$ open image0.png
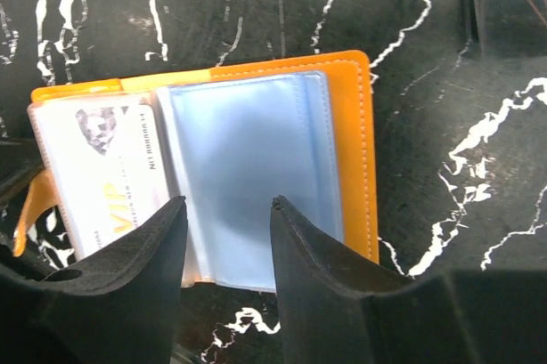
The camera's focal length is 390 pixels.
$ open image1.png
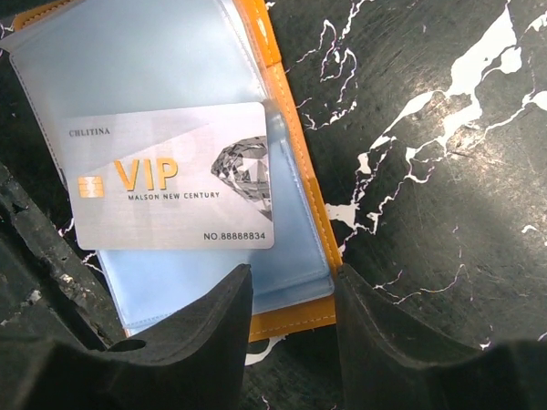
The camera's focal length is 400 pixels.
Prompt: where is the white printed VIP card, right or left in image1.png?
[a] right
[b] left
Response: b

